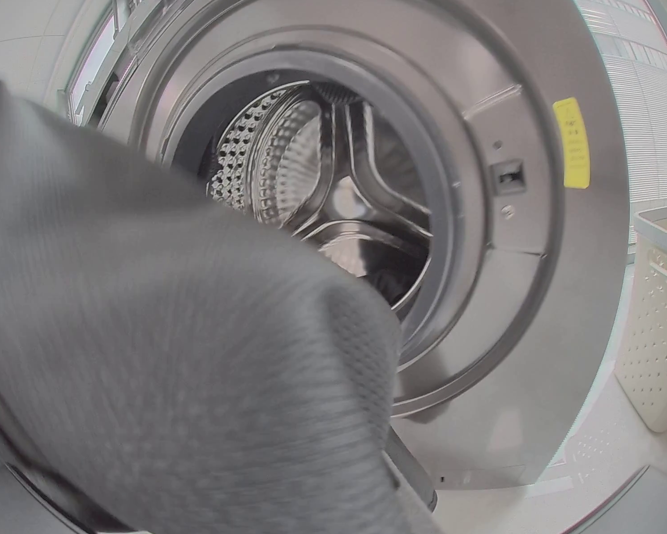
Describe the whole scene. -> A front-loading washing machine stands open, with its shiny metal interior in view. A piece of grey fabric covers much of the lower left, in front of the opening. The floor around the machine is pale.
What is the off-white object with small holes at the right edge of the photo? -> It looks like a plastic basket, partly cut off by the edge of the photo.
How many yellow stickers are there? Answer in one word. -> One
Where along the depth axis is the spot at [480, 125], counting from the camera? -> about 4.8 inches
Find which of the spot at [489, 405] and the drum located at [330, 183] lies farther from the camera. -> the drum located at [330, 183]
